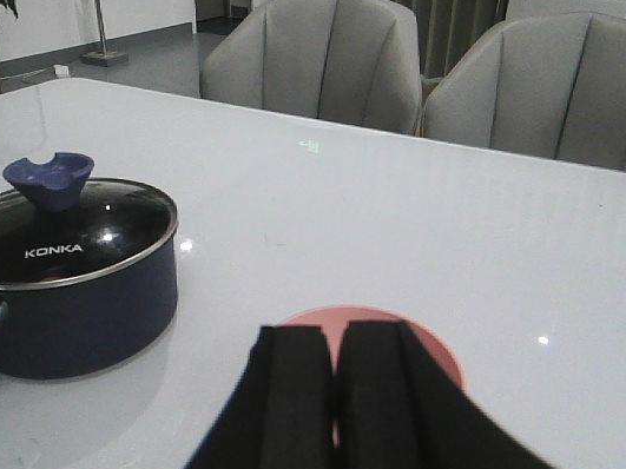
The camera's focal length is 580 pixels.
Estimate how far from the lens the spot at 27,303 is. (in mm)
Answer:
About 380 mm
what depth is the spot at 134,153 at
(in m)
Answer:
About 0.821 m
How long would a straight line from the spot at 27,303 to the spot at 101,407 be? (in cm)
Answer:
About 8.9 cm
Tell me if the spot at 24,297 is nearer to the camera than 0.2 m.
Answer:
No
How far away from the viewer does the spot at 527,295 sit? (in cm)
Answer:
About 54.1 cm
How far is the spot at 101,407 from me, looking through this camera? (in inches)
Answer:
About 16.1 in
